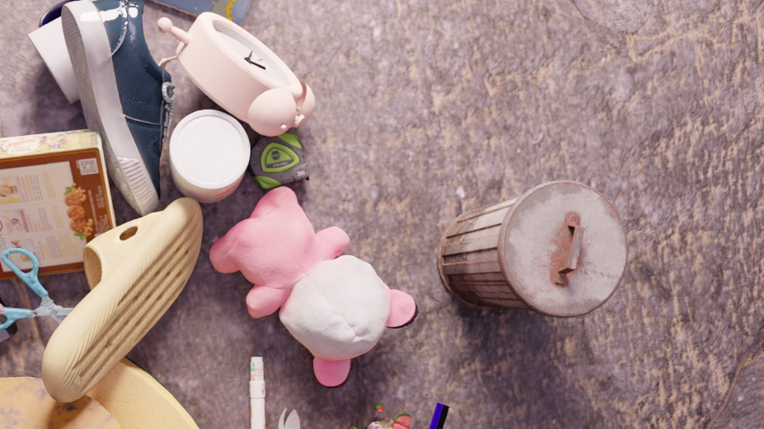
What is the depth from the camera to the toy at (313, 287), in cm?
82.5
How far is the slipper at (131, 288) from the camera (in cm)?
74.8
